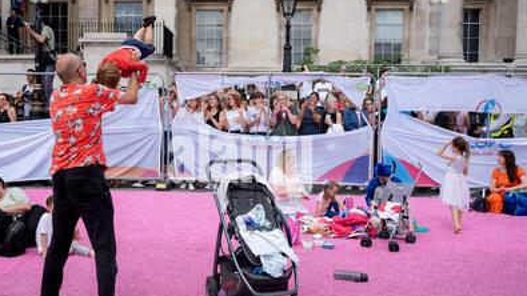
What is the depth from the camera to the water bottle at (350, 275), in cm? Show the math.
Opposite edges: (333, 274), (368, 277)
Actual size parallel to the image plane ≈ 38.9 cm
Apparent size = √((368 − 333)² + (277 − 274)²) = 35 px
Focal length ≈ 620 px
Depth = focal length × actual size / apparent size = 620 × 38.9 / 35 = 689.1 cm
